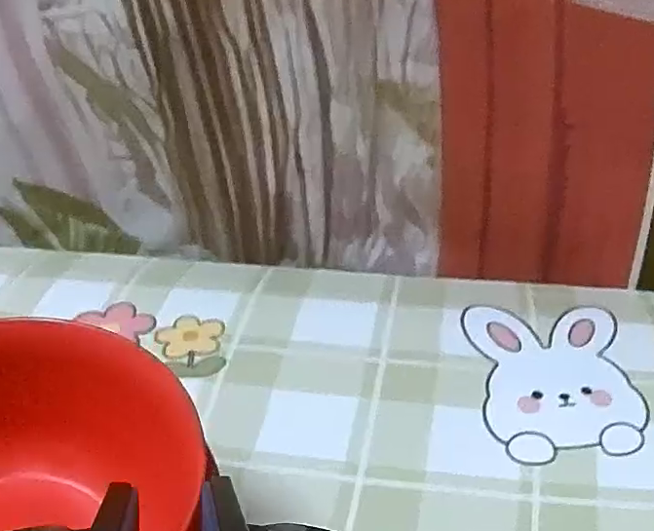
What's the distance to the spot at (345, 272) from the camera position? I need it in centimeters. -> 38.7 cm.
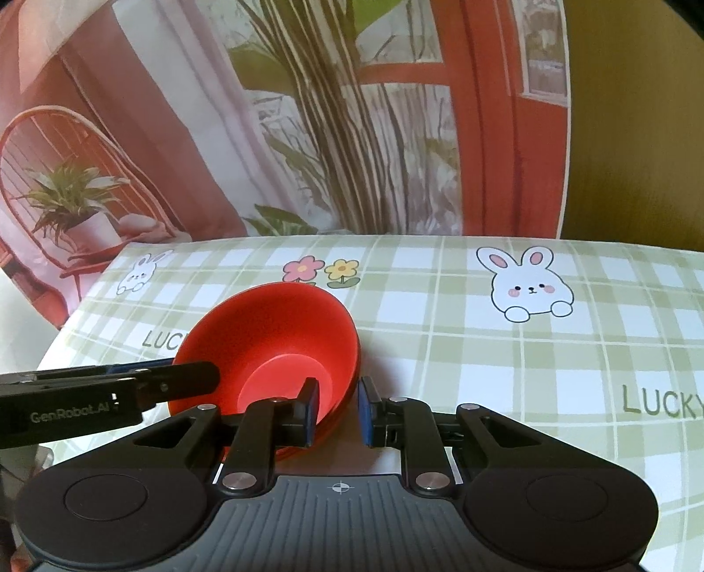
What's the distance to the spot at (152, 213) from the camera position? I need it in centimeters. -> 45.9 cm.
